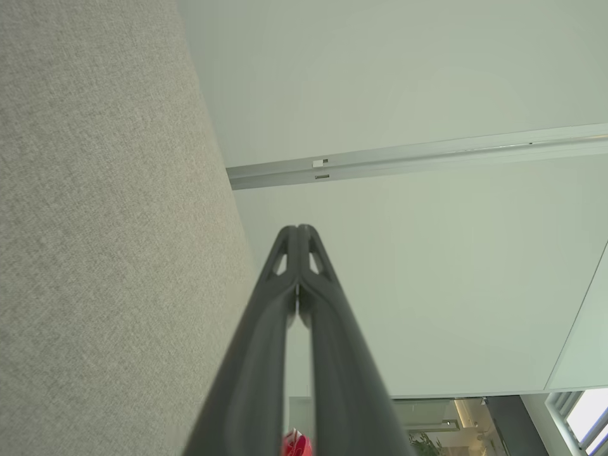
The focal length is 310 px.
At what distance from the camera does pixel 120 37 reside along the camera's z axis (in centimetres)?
20.6

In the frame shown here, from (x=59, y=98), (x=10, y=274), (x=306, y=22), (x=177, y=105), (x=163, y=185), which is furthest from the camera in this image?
(x=306, y=22)

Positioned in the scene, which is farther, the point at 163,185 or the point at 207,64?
the point at 207,64

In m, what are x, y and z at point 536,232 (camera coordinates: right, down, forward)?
(0.572, 0.010, 0.771)

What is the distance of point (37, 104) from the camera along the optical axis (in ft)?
0.468

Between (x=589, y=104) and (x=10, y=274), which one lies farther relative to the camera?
(x=589, y=104)

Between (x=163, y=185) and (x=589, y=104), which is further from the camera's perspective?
(x=589, y=104)

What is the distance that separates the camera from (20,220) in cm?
13.4

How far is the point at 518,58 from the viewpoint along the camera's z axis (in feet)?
1.958

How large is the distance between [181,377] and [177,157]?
0.192m

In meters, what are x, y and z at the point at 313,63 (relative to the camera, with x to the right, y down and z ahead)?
(0.019, -0.336, 0.617)

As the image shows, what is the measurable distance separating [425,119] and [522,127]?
0.207m

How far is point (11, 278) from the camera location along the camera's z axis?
0.423 ft

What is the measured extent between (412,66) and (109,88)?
585 mm

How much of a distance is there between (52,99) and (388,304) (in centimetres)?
91.2

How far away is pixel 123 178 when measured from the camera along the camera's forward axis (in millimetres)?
202

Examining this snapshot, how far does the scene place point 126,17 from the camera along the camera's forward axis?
213 millimetres

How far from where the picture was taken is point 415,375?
107.0 cm

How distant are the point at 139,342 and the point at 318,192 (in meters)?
0.607

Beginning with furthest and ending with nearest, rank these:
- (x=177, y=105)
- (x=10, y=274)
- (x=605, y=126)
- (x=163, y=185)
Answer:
(x=605, y=126) > (x=177, y=105) > (x=163, y=185) > (x=10, y=274)

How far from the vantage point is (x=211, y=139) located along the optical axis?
357 mm

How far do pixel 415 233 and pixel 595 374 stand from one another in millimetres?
714

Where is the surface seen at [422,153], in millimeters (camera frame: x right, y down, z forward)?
(268, -169, 703)
